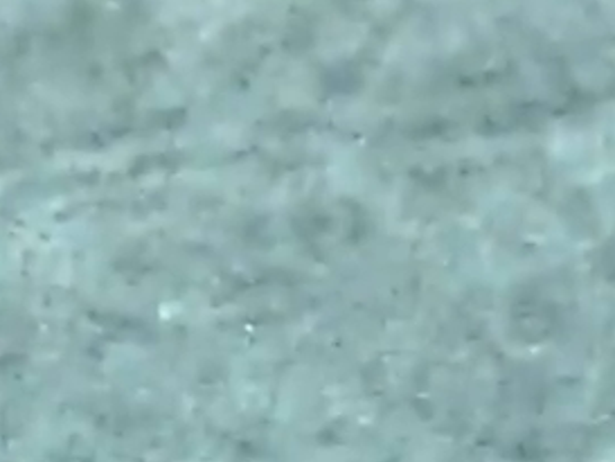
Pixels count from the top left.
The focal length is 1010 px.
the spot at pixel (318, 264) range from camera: 5.2 in
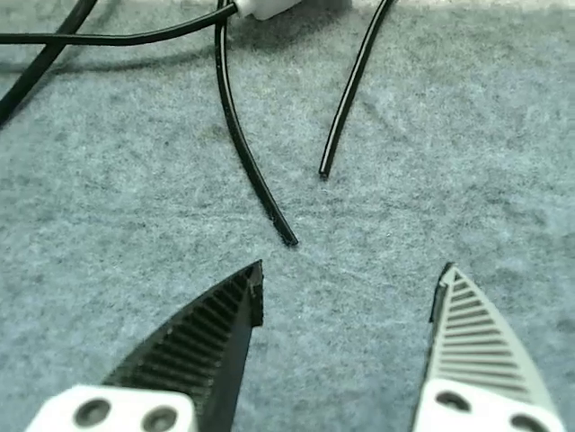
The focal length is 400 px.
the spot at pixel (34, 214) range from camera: 6.0 in
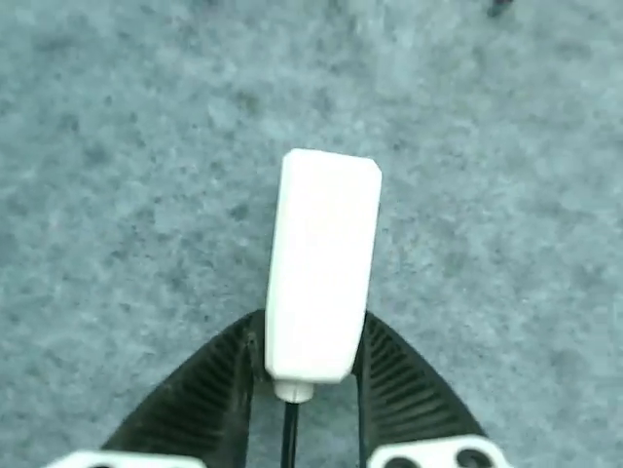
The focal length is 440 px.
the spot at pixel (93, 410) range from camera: 5.0 in
